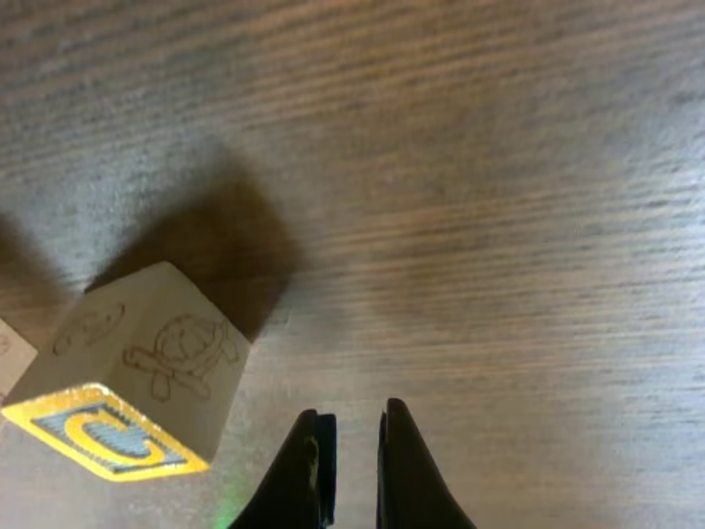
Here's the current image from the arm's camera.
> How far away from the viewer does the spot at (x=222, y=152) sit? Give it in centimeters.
The range from the camera to the spot at (x=222, y=152) is 7.8 centimeters.
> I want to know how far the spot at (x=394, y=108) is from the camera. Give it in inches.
Relative to the camera, the spot at (x=394, y=108) sits at a depth of 2.7 inches.
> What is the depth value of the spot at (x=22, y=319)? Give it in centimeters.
Seen from the camera, the spot at (x=22, y=319) lies at a depth of 11.6 centimeters.
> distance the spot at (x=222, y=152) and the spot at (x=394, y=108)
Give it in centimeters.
The vector from the spot at (x=222, y=152) to the spot at (x=394, y=108) has a length of 2.9 centimeters.
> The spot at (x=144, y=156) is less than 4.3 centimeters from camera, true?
No.
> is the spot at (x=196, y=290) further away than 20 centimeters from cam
No.
